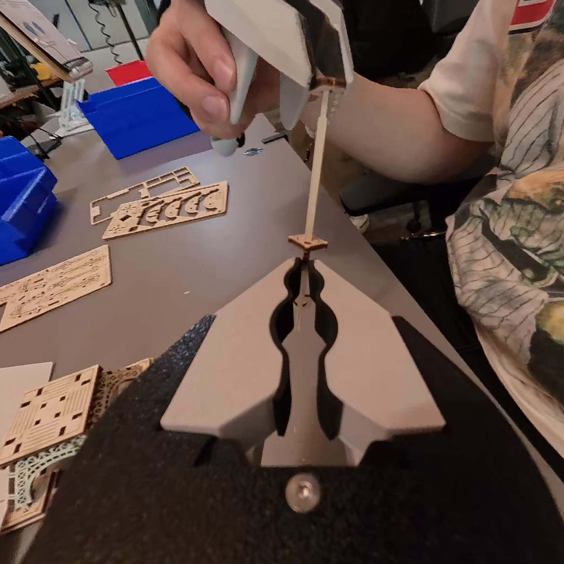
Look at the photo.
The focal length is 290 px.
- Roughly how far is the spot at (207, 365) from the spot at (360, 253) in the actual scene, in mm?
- Approx. 227 mm.
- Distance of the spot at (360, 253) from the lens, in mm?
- Approx. 279 mm.
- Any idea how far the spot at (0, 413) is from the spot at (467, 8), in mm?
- Approx. 1019 mm.
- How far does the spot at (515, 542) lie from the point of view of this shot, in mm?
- Approx. 40 mm.
